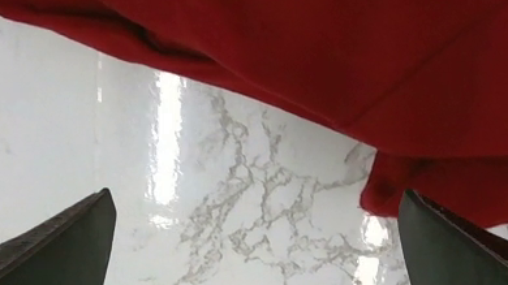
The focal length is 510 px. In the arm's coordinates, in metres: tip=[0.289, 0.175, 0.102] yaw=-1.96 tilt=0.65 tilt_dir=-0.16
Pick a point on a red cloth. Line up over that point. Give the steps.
Red cloth: at (455, 0)
Spot straight below the gripper: (289, 134)
Gap right in the picture: about 0.062 m
Gap up in the picture: about 0.059 m
Picture right, in the arm's axes = (cos(yaw), sin(yaw)) = (cos(-1.96), sin(-1.96)) = (-0.379, -0.925)
Picture up, in the arm's axes = (-sin(yaw), cos(yaw)) = (0.925, -0.379)
Move = gap right * picture right + gap up * picture up = 0.062 * (-0.379, -0.925) + 0.059 * (0.925, -0.379) = (0.031, -0.080) m
New position = tip + move = (0.289, 0.175) + (0.031, -0.080) = (0.320, 0.095) m
Distance to move = sqrt(0.031^2 + (-0.080)^2) = 0.086 m
Already lined up (within 0.02 m)? 0.086 >= 0.02, so no
